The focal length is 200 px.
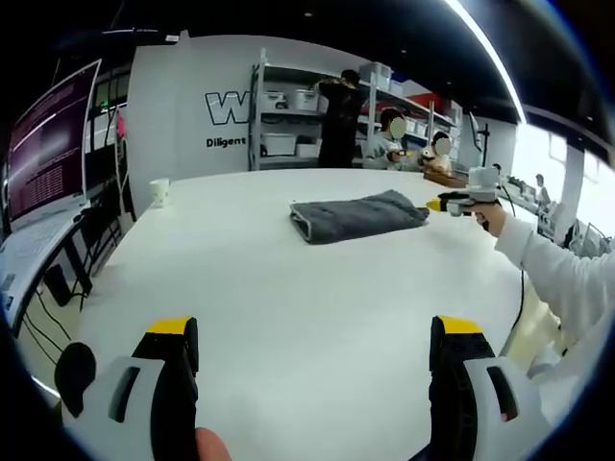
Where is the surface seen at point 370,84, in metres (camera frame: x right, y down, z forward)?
(0.793, -1.958, 2.121)

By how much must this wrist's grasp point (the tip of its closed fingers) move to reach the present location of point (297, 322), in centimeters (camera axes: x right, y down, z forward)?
(-1.3, 5.2, 8.8)

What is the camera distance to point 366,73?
230.2 centimetres

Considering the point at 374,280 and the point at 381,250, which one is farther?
the point at 381,250

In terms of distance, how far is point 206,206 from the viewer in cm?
54.2

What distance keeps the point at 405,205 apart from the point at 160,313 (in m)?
0.573

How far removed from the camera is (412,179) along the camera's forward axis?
1207mm

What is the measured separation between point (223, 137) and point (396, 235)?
2.542 m

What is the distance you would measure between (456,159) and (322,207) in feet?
17.610

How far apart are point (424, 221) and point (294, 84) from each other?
2.731m

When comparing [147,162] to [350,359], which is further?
[147,162]

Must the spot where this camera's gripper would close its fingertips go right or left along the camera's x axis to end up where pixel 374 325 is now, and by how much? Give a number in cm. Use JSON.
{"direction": "right", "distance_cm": 7.5}

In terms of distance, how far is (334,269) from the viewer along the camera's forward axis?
1.006 ft

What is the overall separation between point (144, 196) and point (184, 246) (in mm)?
2529

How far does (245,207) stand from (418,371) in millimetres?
524

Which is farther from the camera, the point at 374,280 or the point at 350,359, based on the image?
the point at 374,280

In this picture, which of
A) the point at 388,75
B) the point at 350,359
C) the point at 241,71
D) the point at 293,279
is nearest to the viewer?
the point at 350,359

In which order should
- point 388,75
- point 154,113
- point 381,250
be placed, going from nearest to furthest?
point 381,250 → point 154,113 → point 388,75

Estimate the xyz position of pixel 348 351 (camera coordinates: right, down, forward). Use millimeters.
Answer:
(38, 122, 178)

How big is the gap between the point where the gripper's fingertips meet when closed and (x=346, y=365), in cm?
9.4

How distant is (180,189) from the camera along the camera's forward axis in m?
0.732

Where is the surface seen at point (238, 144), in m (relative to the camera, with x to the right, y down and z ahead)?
(-0.940, -1.120, 2.368)

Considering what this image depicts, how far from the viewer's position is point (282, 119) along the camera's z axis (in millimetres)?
2475

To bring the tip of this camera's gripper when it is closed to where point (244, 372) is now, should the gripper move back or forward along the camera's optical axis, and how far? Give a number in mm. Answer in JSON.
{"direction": "forward", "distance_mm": 24}

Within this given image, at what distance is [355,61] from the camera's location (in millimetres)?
2493

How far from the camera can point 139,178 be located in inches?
70.98

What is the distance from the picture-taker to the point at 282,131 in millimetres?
2548
